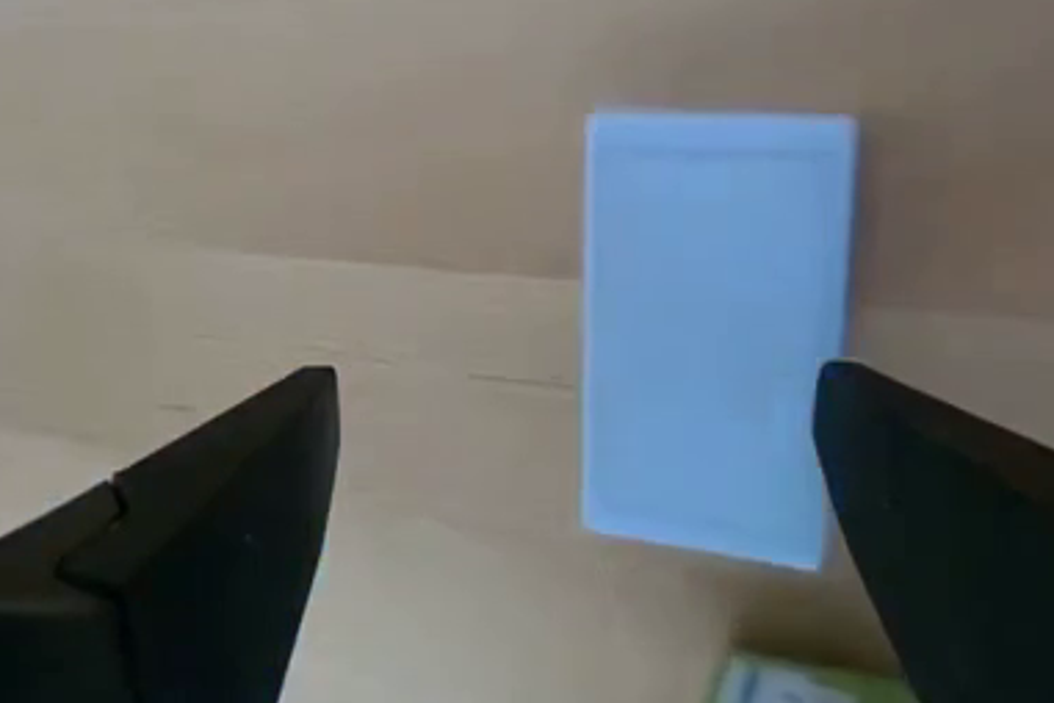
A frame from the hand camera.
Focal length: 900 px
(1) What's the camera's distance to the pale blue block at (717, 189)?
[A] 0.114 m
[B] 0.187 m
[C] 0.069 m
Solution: A
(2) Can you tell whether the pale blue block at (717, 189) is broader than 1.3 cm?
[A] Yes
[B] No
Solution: A
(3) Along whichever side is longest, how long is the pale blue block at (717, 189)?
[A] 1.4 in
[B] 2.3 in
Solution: B
